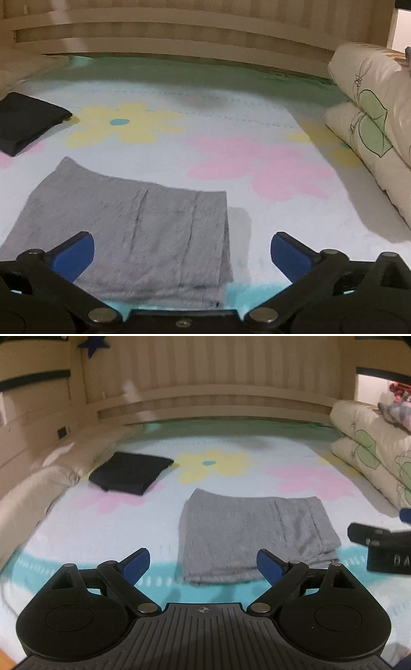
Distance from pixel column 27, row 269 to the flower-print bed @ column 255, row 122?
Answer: about 688 mm
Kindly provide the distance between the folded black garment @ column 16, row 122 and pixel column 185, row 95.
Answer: about 500 mm
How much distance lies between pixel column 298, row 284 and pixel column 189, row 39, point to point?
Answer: about 1258 mm
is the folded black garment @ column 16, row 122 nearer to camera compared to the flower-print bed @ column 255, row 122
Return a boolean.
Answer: true
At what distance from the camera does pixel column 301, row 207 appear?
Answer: about 430 mm
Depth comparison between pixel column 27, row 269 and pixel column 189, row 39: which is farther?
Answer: pixel column 189, row 39
